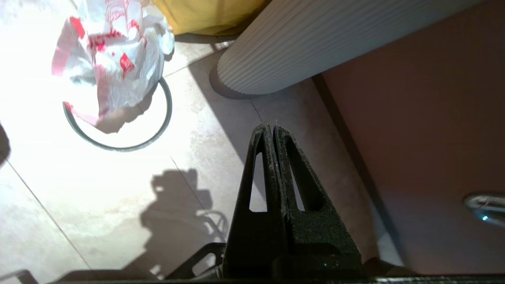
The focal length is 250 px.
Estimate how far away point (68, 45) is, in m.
0.458
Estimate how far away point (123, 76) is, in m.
0.409
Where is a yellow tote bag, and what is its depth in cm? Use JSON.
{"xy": [204, 17], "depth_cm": 63.1}
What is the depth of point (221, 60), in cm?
67.6
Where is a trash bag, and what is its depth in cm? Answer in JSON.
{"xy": [115, 44], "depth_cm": 37.6}
